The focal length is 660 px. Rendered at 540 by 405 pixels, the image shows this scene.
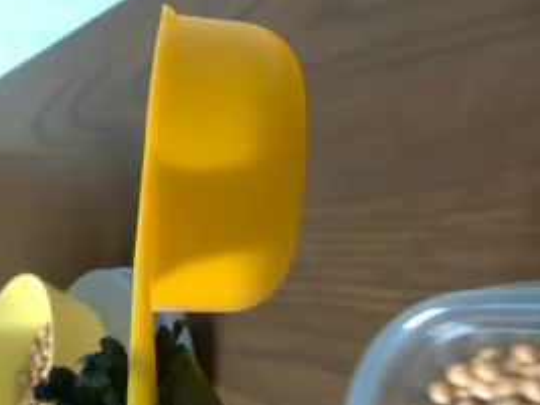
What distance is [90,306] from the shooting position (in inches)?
15.21

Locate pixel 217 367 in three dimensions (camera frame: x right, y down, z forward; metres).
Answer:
(-0.029, 0.087, 0.357)

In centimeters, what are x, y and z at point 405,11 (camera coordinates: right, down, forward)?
(6.4, -9.5, 34.1)

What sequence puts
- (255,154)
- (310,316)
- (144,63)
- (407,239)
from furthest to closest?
(144,63) > (310,316) > (407,239) > (255,154)

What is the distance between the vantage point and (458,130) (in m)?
0.30

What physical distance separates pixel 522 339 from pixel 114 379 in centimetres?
13.7

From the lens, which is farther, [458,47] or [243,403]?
[243,403]

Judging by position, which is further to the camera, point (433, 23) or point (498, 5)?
point (433, 23)

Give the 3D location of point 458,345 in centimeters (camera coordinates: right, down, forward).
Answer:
(5.1, 4.0, 20.3)

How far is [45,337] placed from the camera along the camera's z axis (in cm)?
39.6

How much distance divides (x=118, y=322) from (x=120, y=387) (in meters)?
0.29

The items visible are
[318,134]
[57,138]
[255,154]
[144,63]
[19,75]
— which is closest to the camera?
[255,154]

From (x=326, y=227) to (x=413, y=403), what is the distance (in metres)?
0.14

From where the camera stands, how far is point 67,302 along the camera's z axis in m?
0.35

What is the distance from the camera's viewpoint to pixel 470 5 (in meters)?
0.32

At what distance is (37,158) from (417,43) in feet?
1.40

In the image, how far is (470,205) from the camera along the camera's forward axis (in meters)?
0.29

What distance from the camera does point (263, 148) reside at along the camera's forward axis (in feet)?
0.36

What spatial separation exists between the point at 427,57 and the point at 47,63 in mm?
495

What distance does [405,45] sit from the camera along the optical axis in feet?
1.10

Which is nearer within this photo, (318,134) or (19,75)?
(318,134)

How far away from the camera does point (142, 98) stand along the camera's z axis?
507 mm

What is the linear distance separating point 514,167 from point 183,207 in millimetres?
202
